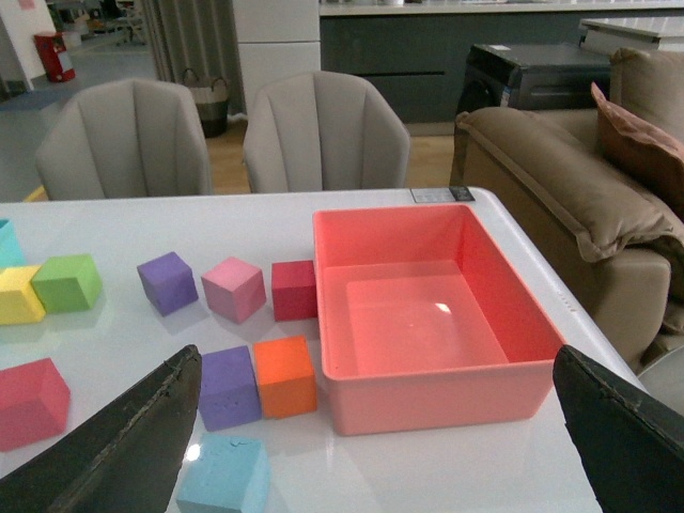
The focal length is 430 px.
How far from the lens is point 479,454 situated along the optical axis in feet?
1.431

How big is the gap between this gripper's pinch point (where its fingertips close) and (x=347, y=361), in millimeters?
445

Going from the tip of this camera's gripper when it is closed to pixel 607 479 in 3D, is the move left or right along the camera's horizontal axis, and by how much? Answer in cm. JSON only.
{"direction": "right", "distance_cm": 4.4}

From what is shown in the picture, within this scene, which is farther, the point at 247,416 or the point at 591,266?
the point at 591,266

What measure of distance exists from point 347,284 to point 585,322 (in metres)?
0.339

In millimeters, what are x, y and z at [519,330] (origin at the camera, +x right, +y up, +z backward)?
(208, -81, -497)

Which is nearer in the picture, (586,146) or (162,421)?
(162,421)

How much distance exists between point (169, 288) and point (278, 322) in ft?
0.520

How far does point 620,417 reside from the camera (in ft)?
0.257

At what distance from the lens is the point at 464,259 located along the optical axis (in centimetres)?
67.2

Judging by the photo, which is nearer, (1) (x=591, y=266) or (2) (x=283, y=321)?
(2) (x=283, y=321)

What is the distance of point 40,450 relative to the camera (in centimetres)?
43.5

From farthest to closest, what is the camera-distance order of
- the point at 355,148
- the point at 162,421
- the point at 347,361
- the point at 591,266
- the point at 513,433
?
the point at 355,148 > the point at 591,266 > the point at 347,361 > the point at 513,433 > the point at 162,421

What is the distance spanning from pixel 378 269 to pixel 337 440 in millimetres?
308

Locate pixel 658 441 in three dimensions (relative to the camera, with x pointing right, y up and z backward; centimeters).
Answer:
(5.3, -3.0, -7.0)

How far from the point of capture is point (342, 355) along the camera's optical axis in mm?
541

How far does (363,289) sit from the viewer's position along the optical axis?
0.652 meters

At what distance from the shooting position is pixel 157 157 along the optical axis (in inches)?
45.61

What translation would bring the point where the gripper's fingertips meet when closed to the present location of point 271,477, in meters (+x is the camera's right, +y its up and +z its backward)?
(-0.077, -0.190, -0.316)

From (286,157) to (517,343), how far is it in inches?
31.41

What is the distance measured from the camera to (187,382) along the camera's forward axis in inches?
3.57

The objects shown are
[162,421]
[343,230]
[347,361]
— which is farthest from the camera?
[343,230]

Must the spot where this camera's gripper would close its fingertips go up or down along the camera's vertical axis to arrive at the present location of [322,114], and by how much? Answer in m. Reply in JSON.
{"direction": "up", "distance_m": 0.404}

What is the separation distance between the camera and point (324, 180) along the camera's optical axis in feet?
3.854

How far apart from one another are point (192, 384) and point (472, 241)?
58.7 cm

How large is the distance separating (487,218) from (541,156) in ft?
1.720

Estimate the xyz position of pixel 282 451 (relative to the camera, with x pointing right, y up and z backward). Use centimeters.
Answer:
(-6.2, -19.7, -43.9)
